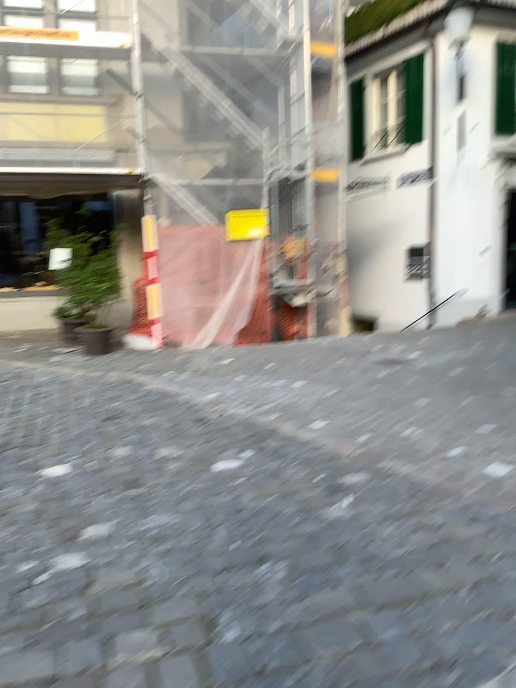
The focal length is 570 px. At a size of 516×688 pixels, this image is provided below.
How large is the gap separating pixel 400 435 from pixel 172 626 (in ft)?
8.17

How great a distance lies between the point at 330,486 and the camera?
313 centimetres

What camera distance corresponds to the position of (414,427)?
13.8 ft

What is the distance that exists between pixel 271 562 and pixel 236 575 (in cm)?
17

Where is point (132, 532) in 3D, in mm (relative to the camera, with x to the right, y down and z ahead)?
(-574, 898, 2613)

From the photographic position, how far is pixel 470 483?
10.3ft

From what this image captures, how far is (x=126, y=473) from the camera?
339 cm

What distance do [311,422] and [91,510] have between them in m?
2.07

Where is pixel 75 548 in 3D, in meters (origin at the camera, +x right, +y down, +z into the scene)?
(-0.79, 0.92, 2.47)

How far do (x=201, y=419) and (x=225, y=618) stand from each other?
2.71 metres

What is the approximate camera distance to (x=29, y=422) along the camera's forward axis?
4.62 meters

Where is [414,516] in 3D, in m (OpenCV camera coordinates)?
(0.76, 0.87, 2.76)

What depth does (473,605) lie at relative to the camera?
6.70ft

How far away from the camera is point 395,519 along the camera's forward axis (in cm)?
273

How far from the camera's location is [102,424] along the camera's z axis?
4.46 metres

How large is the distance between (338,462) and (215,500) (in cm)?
92

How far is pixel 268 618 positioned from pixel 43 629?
0.76m

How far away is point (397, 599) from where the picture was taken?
207 centimetres
